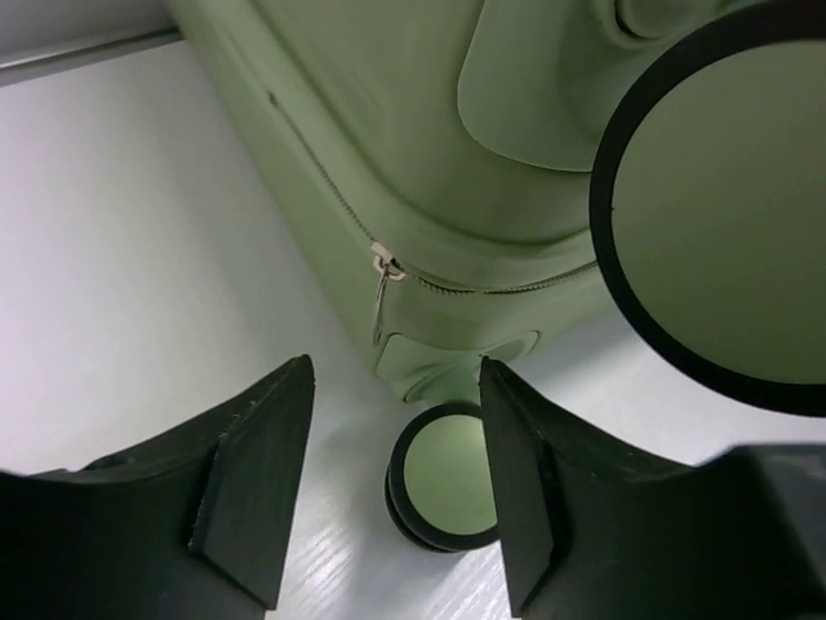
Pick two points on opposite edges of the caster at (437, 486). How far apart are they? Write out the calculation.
Real size ~ 5.3 cm
Edges: (426, 412), (447, 552)
Size in the image = sqrt((447 - 426)**2 + (552 - 412)**2) = 142 px
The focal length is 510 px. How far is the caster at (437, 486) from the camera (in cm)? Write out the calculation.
Distance from the camera = focal length * real size / size in the image = 510 * 5.3 / 142 = 19.0 cm
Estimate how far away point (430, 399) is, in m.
0.238
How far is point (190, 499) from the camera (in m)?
0.072
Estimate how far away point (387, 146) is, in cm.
12.9
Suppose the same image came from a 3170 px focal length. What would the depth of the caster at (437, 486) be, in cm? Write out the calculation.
Distance from the camera = focal length * real size / size in the image = 3170 * 5.3 / 142 = 118.3 cm
